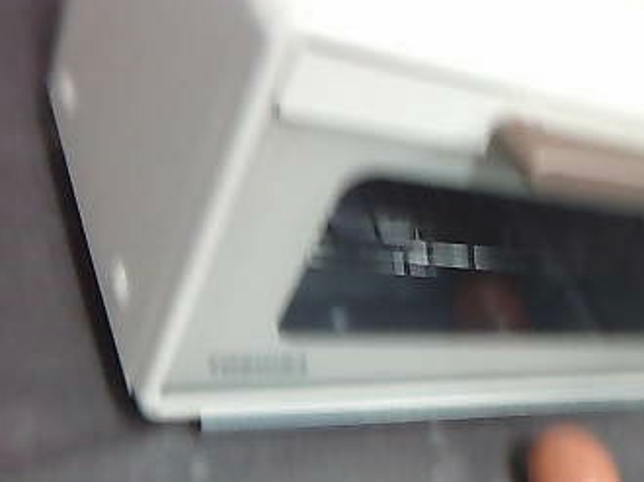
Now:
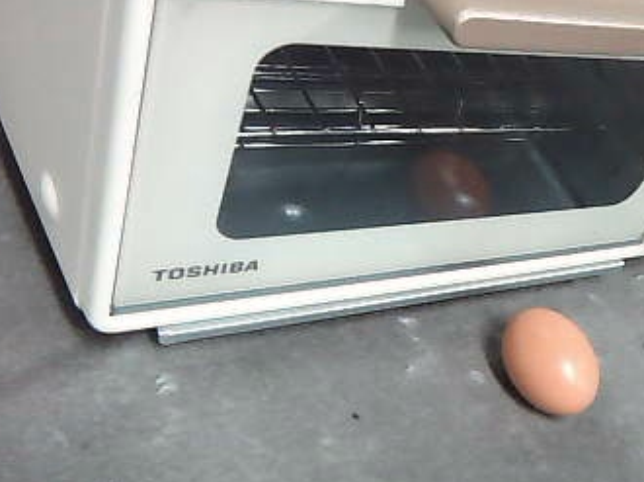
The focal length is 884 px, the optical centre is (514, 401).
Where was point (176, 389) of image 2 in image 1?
[209, 477]
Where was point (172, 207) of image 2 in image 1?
[238, 303]
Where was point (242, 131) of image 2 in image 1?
[315, 244]
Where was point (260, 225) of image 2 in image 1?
[313, 328]
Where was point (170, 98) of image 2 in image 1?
[256, 204]
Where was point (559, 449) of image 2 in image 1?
out of view
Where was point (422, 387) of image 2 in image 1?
out of view
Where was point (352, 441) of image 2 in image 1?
out of view
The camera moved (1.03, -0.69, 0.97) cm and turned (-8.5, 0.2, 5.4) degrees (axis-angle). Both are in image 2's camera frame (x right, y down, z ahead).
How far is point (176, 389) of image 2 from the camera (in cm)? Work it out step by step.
In image 1: (209, 477)
Lens distortion: small
With the camera's turn undone = (209, 477) rotated by (8.5, -0.2, -5.4) degrees = (209, 374)
Parallax in x = 209 − 176 = 33 px
Pixels from centre = 209 − 514 = -305 px
Depth = (focal length × move right − pixels from centre × move ahead) ÷ parallax = (884 × 1.03 − (-305) × 0.97) ÷ 33 = (910.52 − (-295.85)) ÷ 33 = 1206.37 ÷ 33 = 36.6 cm
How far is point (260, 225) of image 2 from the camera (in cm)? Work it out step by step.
In image 1: (313, 328)
Lens distortion: small
With the camera's turn undone = (313, 328) rotated by (8.5, -0.2, -5.4) degrees = (293, 214)
Parallax in x = 293 − 260 = 33 px
Pixels from centre = 293 − 514 = -221 px
Depth = (focal length × move right − pixels from centre × move ahead) ÷ parallax = (884 × 1.03 − (-221) × 0.97) ÷ 33 = (910.52 − (-214.37)) ÷ 33 = 1124.89 ÷ 33 = 34.1 cm
